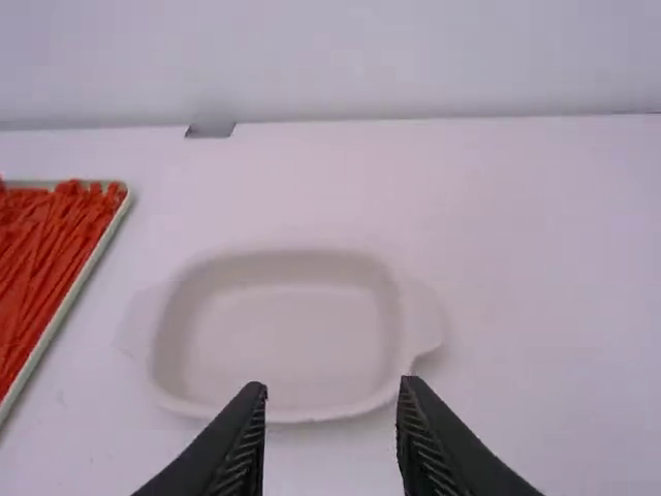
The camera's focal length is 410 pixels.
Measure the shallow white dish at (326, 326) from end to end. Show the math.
True size ≈ 21.0 cm
Edge pixels: (152, 335), (441, 335)
Size in pixels = 441 - 152 = 289 px
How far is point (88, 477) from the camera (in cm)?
27.3
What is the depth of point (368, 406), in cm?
25.3
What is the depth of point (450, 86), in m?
0.51
